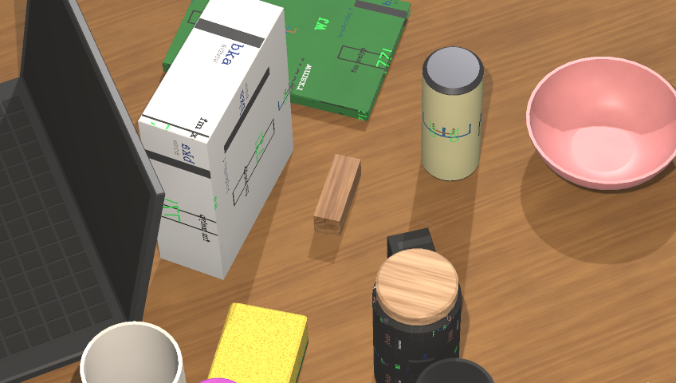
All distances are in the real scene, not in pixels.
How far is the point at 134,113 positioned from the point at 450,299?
43.4cm

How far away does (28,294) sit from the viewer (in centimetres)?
185.6

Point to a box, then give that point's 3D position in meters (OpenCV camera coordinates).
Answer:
(220, 132), at (-0.095, -0.048, 1.735)

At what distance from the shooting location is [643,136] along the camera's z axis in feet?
6.389

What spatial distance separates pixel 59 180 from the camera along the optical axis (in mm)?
1926

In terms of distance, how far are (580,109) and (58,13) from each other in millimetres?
485

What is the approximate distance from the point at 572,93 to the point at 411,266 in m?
0.333

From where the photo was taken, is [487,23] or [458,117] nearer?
[458,117]

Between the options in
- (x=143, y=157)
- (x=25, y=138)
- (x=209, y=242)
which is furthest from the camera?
(x=25, y=138)

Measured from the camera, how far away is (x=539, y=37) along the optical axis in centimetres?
202.4

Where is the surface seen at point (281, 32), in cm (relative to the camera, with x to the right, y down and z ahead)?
(-4.7, -13.4, 180.7)

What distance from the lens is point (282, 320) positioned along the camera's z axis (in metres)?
1.803

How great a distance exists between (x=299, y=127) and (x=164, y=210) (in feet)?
0.659

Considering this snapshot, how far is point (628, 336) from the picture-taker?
6.009ft

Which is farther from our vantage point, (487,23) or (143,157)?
(487,23)

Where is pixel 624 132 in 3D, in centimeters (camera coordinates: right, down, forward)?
(26.1, -5.3, 195.2)

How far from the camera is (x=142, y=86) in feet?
6.567

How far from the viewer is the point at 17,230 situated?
1.894 meters

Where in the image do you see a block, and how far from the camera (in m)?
(337,195), 1.895 m
